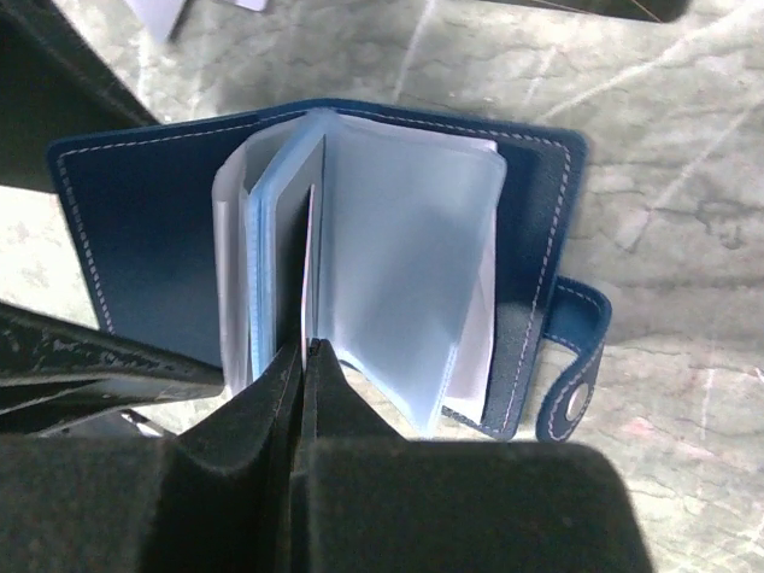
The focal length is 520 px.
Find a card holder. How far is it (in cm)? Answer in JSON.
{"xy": [133, 175], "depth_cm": 14.1}
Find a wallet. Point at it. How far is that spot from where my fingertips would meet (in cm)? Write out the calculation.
Where the fingertips would meet: pixel (308, 346), depth ~ 14.9 cm
Wallet: pixel (164, 256), depth ~ 15.5 cm
Ahead = object depth - fingertip depth = 15.5 - 14.9 = 0.6 cm
Right of the fingertips ~ -4.3 cm
Down from the fingertips ~ -2.6 cm
Distance = sqrt(ahead**2 + right**2 + down**2) = sqrt(0.6**2 + (-4.3)**2 + (-2.6)**2) = 5.1 cm
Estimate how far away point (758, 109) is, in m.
0.109
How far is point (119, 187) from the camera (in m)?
0.142
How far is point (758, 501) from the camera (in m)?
0.146
